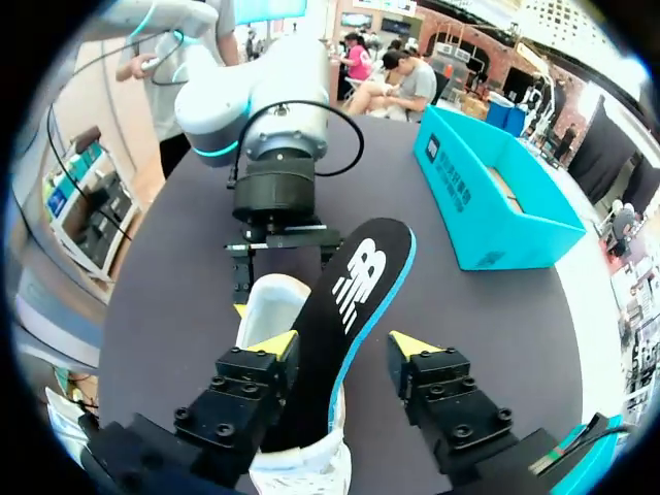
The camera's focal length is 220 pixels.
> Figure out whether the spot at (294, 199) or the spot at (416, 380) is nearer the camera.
The spot at (416, 380).
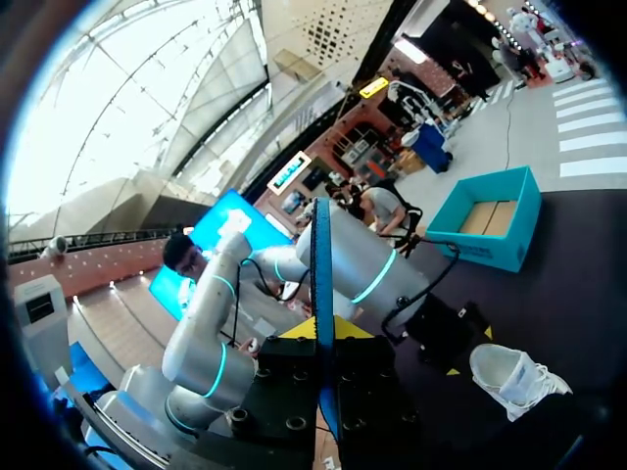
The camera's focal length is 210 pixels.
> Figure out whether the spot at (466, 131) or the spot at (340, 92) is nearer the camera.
The spot at (466, 131).
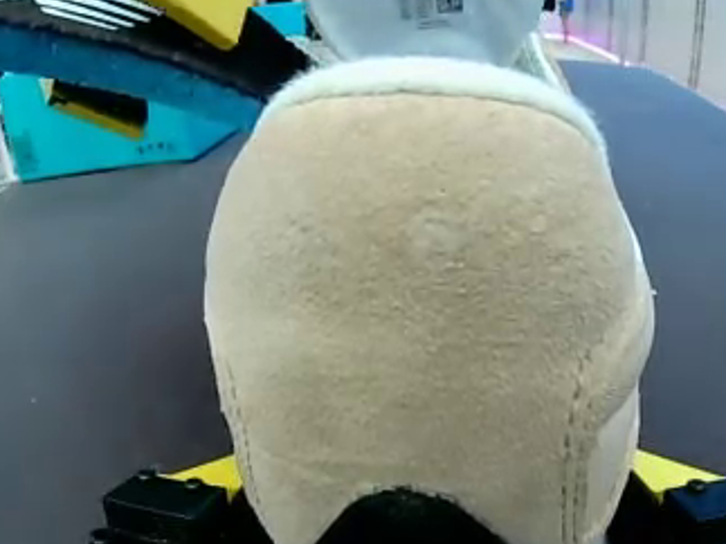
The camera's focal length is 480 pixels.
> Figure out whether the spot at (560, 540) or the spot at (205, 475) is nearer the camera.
The spot at (560, 540).
